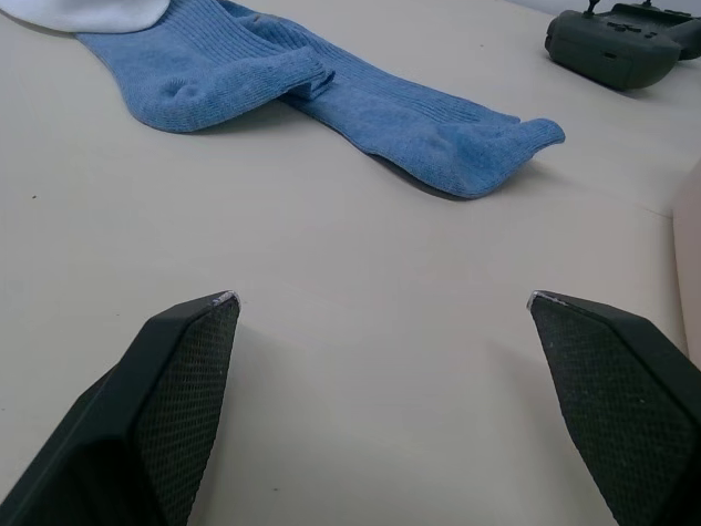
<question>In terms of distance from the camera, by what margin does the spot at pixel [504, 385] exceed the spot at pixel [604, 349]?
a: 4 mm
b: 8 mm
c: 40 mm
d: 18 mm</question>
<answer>c: 40 mm</answer>
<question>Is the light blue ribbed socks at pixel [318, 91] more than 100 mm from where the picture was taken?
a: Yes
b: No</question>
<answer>a: Yes</answer>
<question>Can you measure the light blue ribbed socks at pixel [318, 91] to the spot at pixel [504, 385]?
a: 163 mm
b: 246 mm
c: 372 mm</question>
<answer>a: 163 mm</answer>
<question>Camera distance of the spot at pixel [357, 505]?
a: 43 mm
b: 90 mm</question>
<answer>b: 90 mm</answer>
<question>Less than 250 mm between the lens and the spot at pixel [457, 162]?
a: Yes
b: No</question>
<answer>a: Yes</answer>
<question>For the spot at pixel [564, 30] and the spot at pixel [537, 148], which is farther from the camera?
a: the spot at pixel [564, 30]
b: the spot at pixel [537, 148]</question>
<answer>a: the spot at pixel [564, 30]</answer>
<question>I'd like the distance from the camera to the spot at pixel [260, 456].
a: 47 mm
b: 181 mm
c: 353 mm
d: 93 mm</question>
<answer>d: 93 mm</answer>
